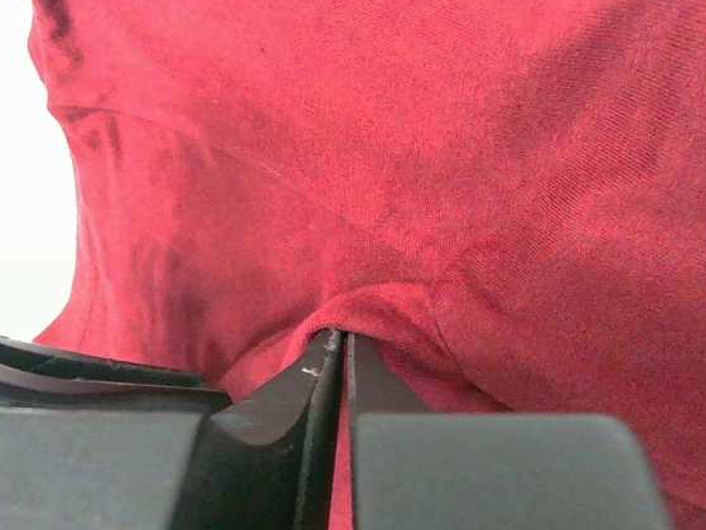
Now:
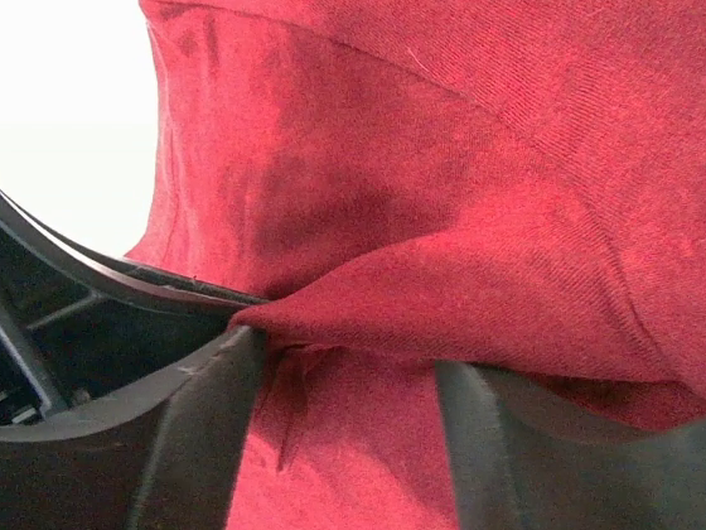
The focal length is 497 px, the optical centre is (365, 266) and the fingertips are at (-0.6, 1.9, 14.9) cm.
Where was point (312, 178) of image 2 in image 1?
[204, 256]
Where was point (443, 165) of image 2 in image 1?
[303, 249]
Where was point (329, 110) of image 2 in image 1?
[213, 201]
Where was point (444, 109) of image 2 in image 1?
[299, 205]
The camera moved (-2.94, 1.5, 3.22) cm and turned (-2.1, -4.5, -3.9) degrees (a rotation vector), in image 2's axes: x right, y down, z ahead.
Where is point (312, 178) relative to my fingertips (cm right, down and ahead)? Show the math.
Same point in image 1: (204, 256)
Lens distortion: small
With the camera's turn undone = (204, 256) rotated by (2.1, 4.5, 3.9) degrees = (248, 229)
Parallax in x = 248 - 312 = -64 px
Pixels from centre = 248 - 365 = -117 px
Depth = (focal length * move right - pixels from centre * move ahead) / parallax = (497 * (-2.94) - (-117) * 3.22) / (-64) = (-1461.18 - (-376.74)) / (-64) = -1084.44 / (-64) = 16.9 cm
Right of the camera = (x - centre x) * depth / focal length = (312 - 365) * 16.9 / 497 = -1.8 cm
Down from the camera = (y - centre y) * depth / focal length = (178 - 266) * 16.9 / 497 = -3.0 cm
Offset = (right, down, depth) - fingertips = (-1.8, -3.0, 16.9) - (-0.6, 1.9, 14.9) = (-1.2, -4.9, 2.0) cm
Would closing now pinch that exact spot? no
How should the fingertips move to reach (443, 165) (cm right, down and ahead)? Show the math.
Same point in image 1: (303, 249)
Lens distortion: small
With the camera's turn undone = (303, 249) rotated by (2.1, 4.5, 3.9) degrees = (344, 228)
Parallax in x = 344 - 443 = -99 px
Pixels from centre = 344 - 365 = -21 px
Depth = (focal length * move right - pixels from centre * move ahead) / parallax = (497 * (-2.94) - (-21) * 3.22) / (-99) = (-1461.18 - (-67.62)) / (-99) = -1393.56 / (-99) = 14.1 cm
Right of the camera = (x - centre x) * depth / focal length = (443 - 365) * 14.1 / 497 = 2.2 cm
Down from the camera = (y - centre y) * depth / focal length = (165 - 266) * 14.1 / 497 = -2.9 cm
Offset = (right, down, depth) - fingertips = (2.2, -2.9, 14.1) - (-0.6, 1.9, 14.9) = (2.8, -4.8, -0.8) cm
Would closing now pinch that exact spot? no
